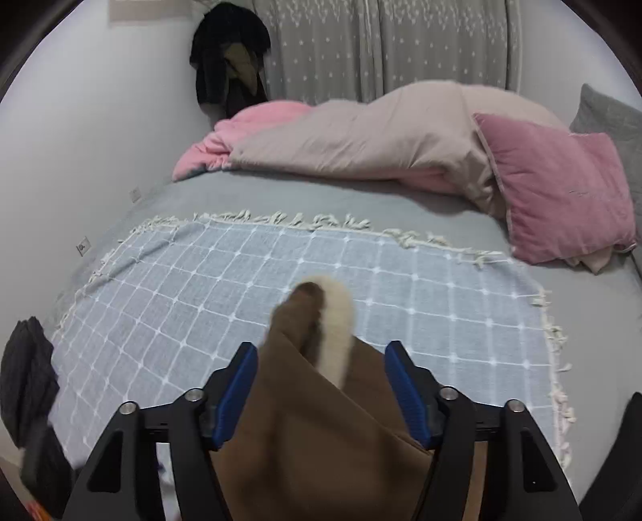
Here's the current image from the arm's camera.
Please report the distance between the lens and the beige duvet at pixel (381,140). The distance from the camera to the beige duvet at pixel (381,140) comes out to 0.553 metres.
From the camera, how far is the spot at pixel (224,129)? The range from the camera to the spot at pixel (224,129) is 0.862 metres.
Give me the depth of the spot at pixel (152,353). The distance between the lens and the spot at pixel (152,353) is 0.344 metres.
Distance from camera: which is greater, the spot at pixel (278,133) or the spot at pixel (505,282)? Of the spot at pixel (278,133) and the spot at pixel (505,282), the one with the larger depth is the spot at pixel (278,133).
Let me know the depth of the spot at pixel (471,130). Looking through the camera, the spot at pixel (471,130) is about 0.482 metres away.
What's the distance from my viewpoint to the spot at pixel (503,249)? From where the picture was taken, the spot at pixel (503,249) is about 0.456 metres away.
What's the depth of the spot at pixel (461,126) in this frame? Measured from the camera, the spot at pixel (461,126) is 0.490 metres away.
